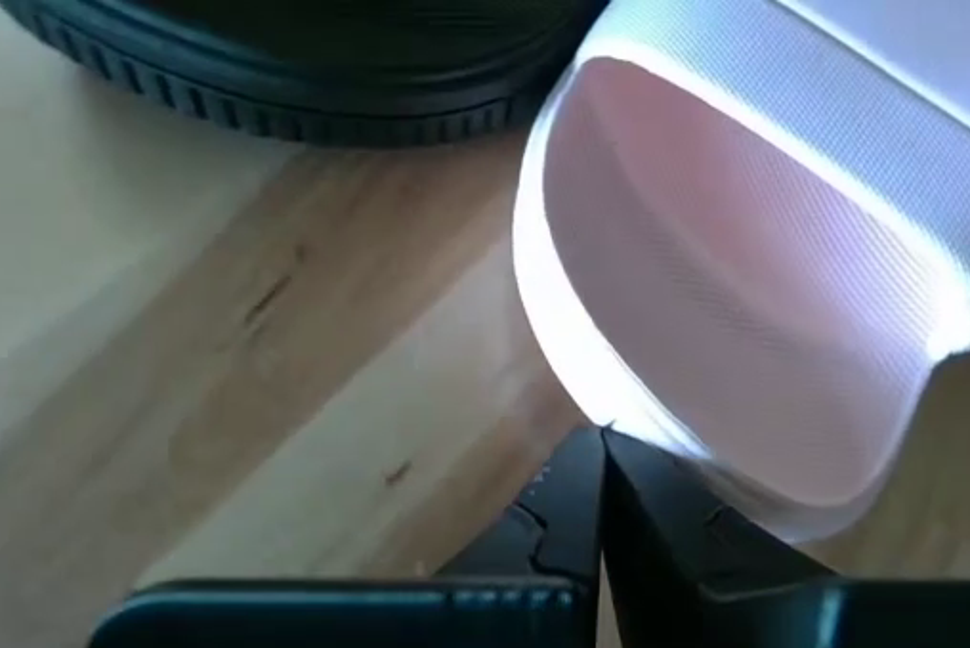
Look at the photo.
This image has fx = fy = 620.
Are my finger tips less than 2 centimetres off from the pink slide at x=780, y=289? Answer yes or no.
No
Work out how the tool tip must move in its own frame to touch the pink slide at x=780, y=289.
Right: 3.4 centimetres, then up: 2.5 centimetres, then forward: 2.0 centimetres
